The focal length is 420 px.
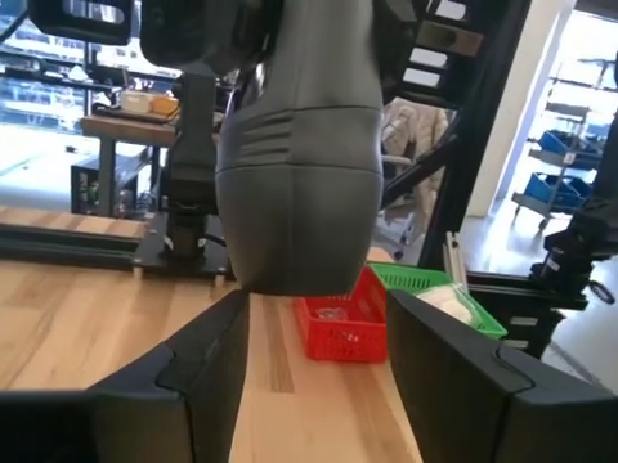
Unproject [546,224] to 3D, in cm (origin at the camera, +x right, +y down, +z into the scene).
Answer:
(225.4, -6.7, 407.4)

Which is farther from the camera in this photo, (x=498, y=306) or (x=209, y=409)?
(x=498, y=306)

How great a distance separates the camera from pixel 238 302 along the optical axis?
0.093 m

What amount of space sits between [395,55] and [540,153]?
4.750 metres

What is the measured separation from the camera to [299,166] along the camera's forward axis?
0.297 ft

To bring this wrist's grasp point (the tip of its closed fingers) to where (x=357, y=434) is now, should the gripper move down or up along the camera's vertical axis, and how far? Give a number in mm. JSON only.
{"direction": "down", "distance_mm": 155}

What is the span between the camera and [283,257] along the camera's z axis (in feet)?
0.316

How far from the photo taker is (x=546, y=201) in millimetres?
4038

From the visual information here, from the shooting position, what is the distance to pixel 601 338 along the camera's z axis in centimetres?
246.3

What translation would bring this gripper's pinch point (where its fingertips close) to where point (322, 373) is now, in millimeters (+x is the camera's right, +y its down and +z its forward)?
(9, 126, 317)

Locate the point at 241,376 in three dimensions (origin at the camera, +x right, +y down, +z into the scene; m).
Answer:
(-0.015, 0.032, 0.091)

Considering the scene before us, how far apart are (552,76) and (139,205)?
4135mm

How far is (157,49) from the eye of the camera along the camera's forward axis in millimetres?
146

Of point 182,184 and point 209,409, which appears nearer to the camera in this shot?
point 209,409

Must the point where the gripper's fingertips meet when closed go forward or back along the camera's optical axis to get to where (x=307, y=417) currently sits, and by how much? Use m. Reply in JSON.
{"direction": "forward", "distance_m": 0.255}

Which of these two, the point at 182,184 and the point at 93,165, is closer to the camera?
the point at 182,184

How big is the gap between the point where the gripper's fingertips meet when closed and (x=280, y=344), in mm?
369

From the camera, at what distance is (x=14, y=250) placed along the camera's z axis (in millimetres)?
516

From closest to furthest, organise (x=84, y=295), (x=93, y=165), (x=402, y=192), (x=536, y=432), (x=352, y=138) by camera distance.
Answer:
(x=536, y=432) → (x=352, y=138) → (x=84, y=295) → (x=402, y=192) → (x=93, y=165)

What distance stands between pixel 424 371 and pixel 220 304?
0.046 meters

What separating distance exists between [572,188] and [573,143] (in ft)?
1.379

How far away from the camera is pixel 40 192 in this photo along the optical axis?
2.910 metres

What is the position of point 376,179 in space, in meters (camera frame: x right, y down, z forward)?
(0.015, -0.012, 0.096)

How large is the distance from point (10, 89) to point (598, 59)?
5.582 meters

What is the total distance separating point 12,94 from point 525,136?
4.989m

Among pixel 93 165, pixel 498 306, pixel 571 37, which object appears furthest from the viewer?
pixel 571 37

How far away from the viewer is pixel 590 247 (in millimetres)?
658
